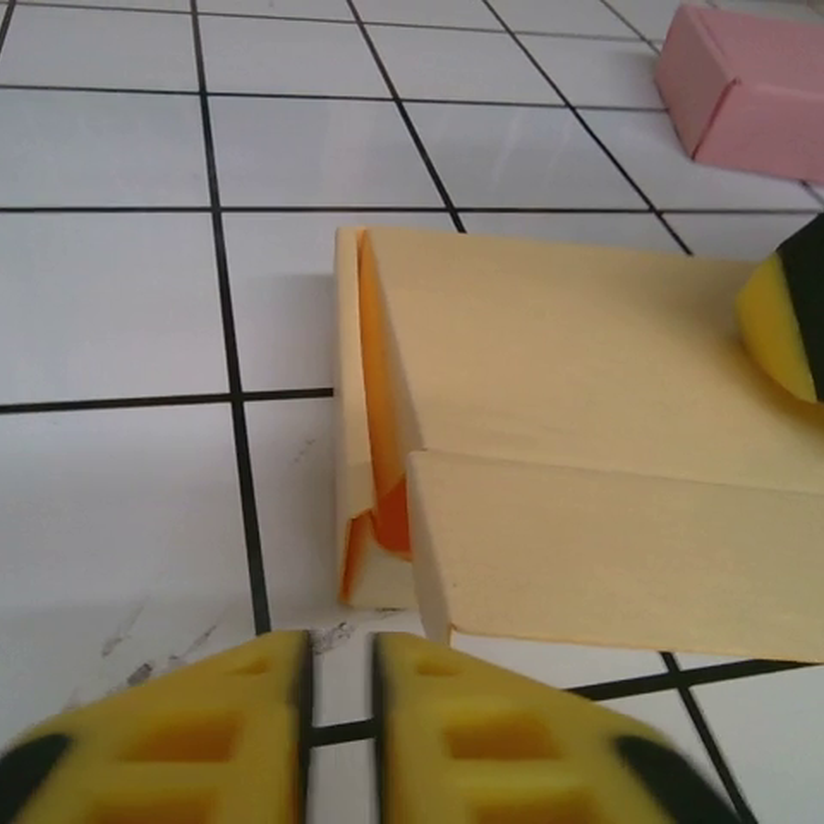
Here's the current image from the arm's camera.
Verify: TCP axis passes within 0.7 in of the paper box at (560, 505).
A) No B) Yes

A

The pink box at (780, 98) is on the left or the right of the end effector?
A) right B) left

A

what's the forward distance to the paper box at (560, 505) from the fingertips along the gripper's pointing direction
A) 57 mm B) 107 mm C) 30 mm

C

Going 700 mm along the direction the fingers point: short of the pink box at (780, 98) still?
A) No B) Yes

A

